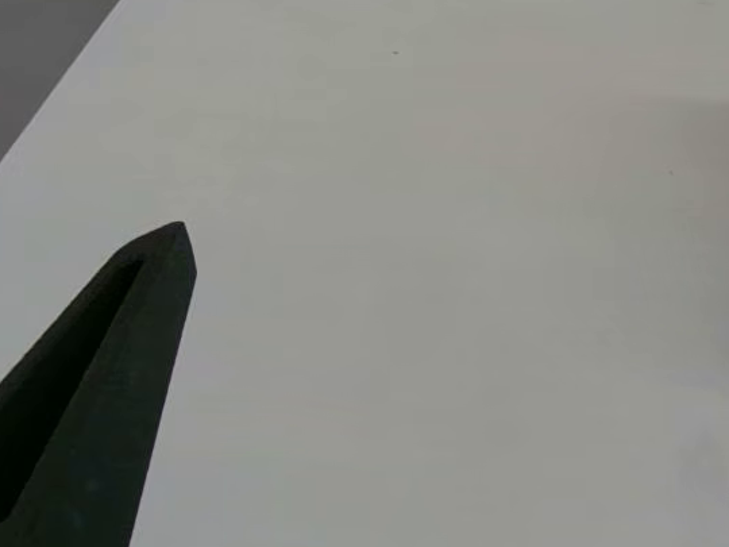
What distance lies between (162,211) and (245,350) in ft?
0.314

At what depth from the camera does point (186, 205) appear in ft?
1.378

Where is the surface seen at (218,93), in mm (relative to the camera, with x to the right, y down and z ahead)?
(-77, -97, 484)

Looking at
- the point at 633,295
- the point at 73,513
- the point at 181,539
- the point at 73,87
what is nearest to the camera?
the point at 73,513

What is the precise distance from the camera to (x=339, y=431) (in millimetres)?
328

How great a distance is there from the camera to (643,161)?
1.457 feet

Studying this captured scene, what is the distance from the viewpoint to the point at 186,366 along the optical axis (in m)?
0.352

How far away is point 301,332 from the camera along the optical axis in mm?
363

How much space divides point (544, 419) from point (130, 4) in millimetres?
374

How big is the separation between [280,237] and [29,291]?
0.349ft

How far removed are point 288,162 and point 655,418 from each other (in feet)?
0.717

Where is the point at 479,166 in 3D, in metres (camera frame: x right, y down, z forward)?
(0.060, -0.054, 0.440)

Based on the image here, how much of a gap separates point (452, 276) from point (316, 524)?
5.19 inches

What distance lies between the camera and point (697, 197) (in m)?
0.423

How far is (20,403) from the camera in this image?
89 mm

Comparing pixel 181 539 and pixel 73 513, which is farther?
pixel 181 539

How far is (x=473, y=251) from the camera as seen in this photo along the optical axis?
396 millimetres

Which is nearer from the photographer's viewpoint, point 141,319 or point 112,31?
point 141,319

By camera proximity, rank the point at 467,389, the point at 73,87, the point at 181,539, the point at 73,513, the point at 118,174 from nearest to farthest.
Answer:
the point at 73,513, the point at 181,539, the point at 467,389, the point at 118,174, the point at 73,87

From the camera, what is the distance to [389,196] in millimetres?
423

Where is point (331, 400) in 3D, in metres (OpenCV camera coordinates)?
(-0.012, 0.049, 0.338)

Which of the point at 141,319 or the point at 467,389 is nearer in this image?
the point at 141,319

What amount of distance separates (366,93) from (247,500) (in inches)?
9.99
